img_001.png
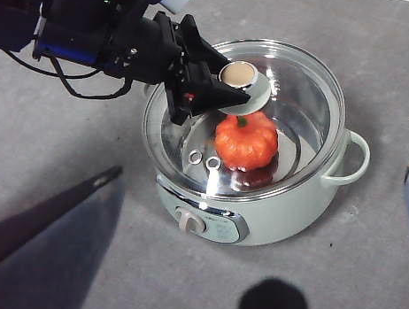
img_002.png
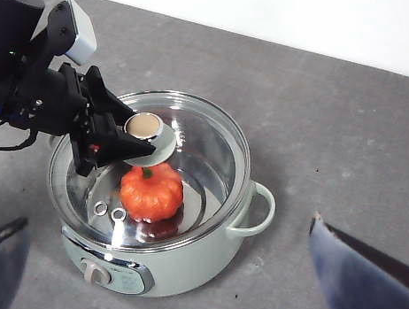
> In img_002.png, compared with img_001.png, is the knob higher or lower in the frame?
lower
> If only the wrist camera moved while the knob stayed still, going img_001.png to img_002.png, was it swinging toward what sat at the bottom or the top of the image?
the top
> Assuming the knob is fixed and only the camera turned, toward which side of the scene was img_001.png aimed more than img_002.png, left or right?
left
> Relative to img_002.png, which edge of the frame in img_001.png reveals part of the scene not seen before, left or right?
left
